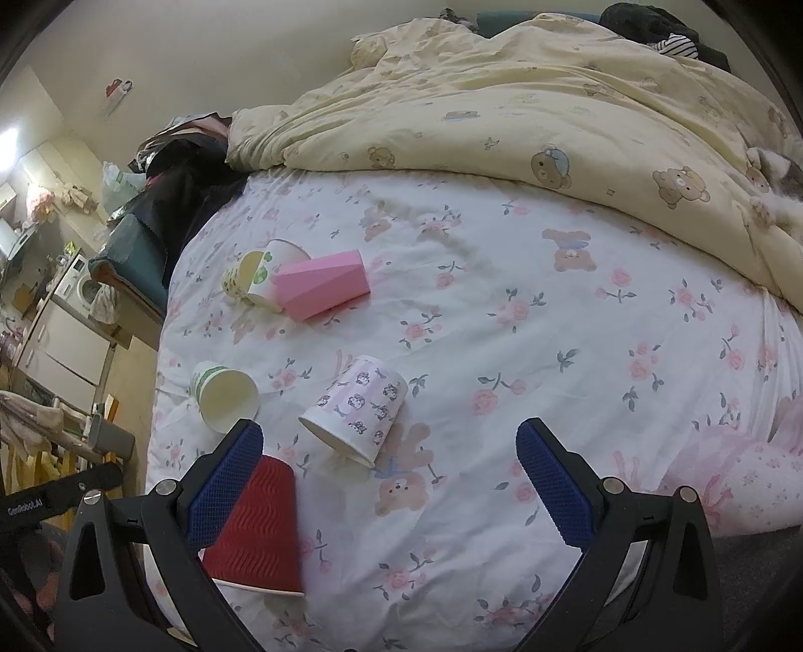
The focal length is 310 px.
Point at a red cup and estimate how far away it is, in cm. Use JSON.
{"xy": [255, 553], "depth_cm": 17.2}
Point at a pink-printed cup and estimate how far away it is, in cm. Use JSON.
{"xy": [352, 417], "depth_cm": 21.0}
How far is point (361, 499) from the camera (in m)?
0.226
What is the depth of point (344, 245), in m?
0.429
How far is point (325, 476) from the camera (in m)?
0.250
